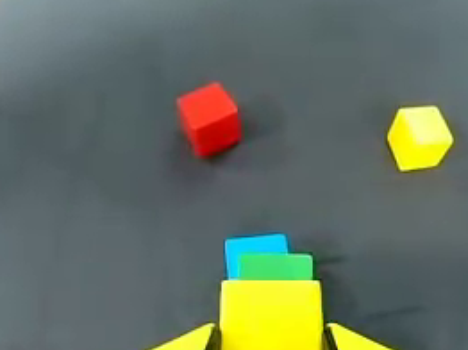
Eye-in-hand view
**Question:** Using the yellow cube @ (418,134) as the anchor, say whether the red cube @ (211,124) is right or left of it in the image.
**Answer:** left

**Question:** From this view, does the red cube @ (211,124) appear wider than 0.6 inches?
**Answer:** yes

